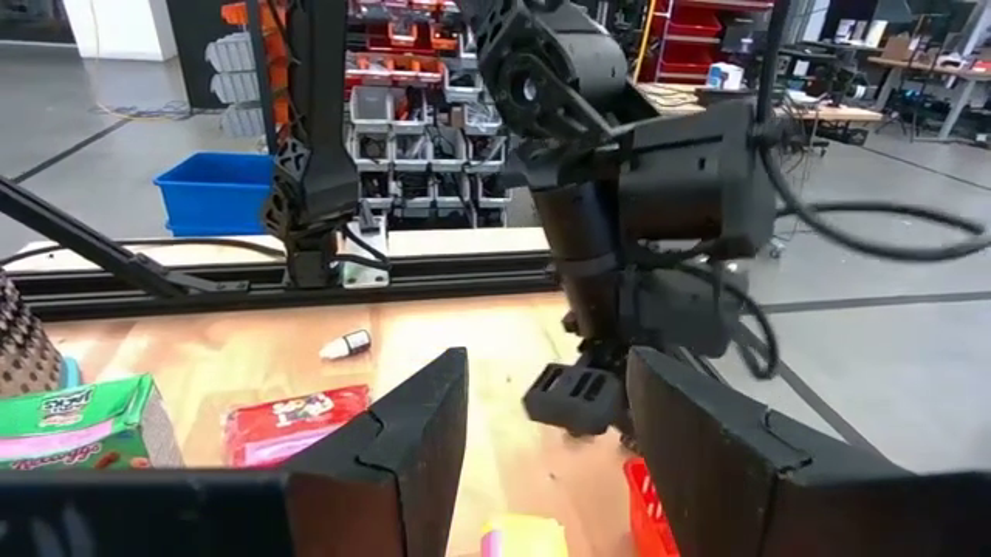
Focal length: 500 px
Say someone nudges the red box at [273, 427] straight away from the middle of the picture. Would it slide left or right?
left
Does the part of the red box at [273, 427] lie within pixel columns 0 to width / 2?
yes
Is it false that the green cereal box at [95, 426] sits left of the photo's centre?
no
